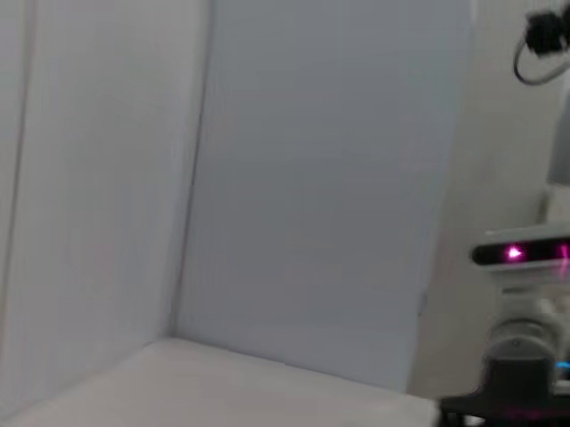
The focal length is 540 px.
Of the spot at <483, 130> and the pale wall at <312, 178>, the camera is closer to the pale wall at <312, 178>.
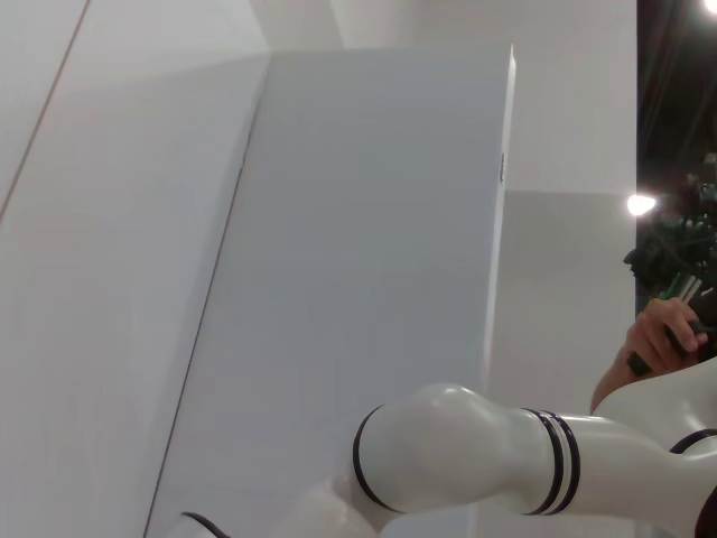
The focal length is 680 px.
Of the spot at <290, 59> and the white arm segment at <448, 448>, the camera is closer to the white arm segment at <448, 448>.
